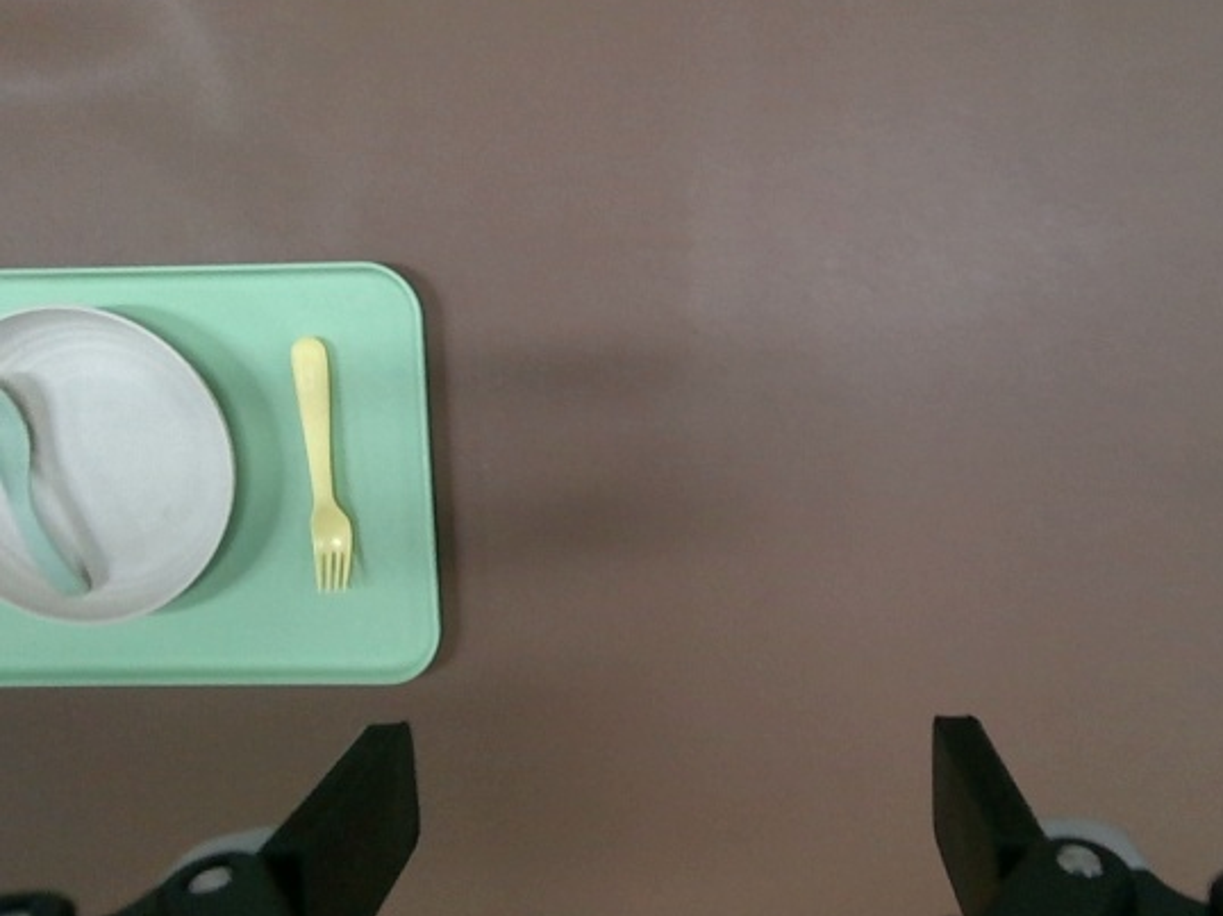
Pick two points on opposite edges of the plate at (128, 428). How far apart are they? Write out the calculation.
Physical size ≈ 19.4 cm
Opposite edges: (117, 314), (117, 621)
Size in pixels = 621 − 314 = 307 px
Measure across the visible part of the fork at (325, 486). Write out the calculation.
Physical size ≈ 16.2 cm
Opposite edges: (309, 337), (338, 592)
Size in pixels = √((338 − 309)² + (592 − 337)²) = 257 px
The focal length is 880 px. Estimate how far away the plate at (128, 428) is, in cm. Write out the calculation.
Depth = focal length × physical size / size in pixels = 880 × 19.4 / 307 = 55.6 cm
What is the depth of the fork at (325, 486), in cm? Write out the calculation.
Depth = focal length × physical size / size in pixels = 880 × 16.2 / 257 = 55.5 cm
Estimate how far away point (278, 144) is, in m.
0.529
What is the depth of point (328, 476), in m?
0.548
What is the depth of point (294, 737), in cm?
57.4
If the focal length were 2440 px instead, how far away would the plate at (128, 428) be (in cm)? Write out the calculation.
Depth = focal length × physical size / size in pixels = 2440 × 19.4 / 307 = 154.2 cm
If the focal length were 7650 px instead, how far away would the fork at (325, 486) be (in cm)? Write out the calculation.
Depth = focal length × physical size / size in pixels = 7650 × 16.2 / 257 = 482.2 cm
